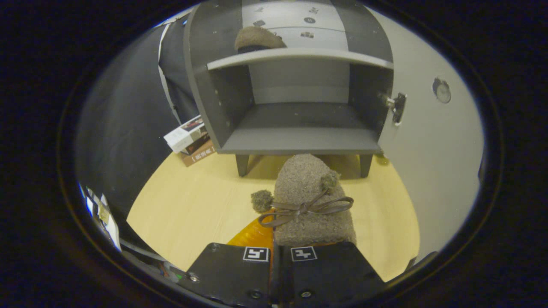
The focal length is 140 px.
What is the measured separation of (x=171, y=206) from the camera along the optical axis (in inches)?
12.32

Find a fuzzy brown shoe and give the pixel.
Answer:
(310, 201)

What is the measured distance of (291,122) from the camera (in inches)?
13.78

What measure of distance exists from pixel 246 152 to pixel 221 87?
0.597 feet

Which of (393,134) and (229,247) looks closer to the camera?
(229,247)

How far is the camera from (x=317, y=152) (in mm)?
262

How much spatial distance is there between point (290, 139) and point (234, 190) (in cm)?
21.4

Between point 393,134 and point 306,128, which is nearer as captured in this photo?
point 393,134

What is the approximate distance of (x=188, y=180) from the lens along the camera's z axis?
1.309ft

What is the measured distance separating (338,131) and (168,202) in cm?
54.4

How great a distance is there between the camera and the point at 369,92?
0.259 meters

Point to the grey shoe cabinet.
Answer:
[299, 107]

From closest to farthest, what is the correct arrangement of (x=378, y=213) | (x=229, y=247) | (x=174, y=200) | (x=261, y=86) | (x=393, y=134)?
(x=229, y=247)
(x=393, y=134)
(x=378, y=213)
(x=174, y=200)
(x=261, y=86)

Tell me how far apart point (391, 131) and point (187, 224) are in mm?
519

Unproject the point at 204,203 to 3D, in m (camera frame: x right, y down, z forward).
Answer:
(-0.202, 0.138, 0.326)

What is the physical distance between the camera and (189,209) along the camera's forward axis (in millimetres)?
310

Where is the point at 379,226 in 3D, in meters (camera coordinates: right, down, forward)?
(0.233, 0.178, 0.227)

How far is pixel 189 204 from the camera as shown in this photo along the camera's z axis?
324mm

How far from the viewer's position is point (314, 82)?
409 mm
